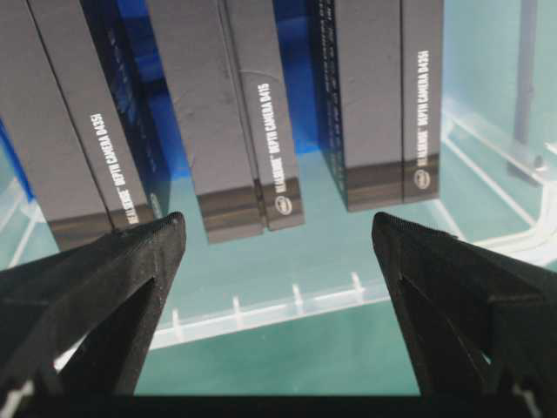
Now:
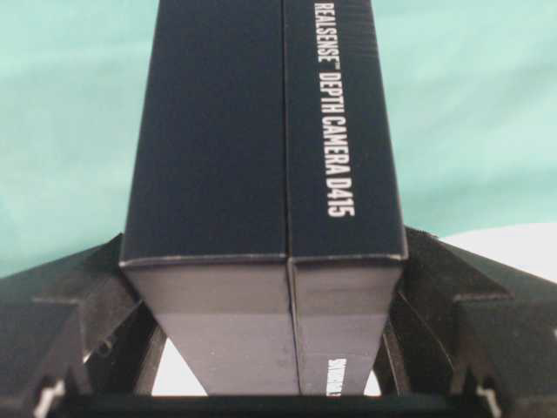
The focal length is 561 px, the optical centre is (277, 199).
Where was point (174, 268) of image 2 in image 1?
moved
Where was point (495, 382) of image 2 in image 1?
on the gripper
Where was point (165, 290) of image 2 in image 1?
moved
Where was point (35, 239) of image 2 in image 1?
out of view
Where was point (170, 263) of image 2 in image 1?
moved
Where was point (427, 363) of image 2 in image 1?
on the gripper
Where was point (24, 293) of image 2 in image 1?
on the gripper
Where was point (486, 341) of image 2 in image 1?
on the gripper
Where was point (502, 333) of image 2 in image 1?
on the gripper
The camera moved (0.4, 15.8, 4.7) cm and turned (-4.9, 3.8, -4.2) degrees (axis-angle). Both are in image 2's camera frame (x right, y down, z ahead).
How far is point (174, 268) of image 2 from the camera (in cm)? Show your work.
Match in image 1: it moved, so can't triangulate
Depth: about 10.6 cm
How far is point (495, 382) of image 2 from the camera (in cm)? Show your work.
Match in image 1: it moves with the camera, so can't triangulate
Depth: about 8.7 cm
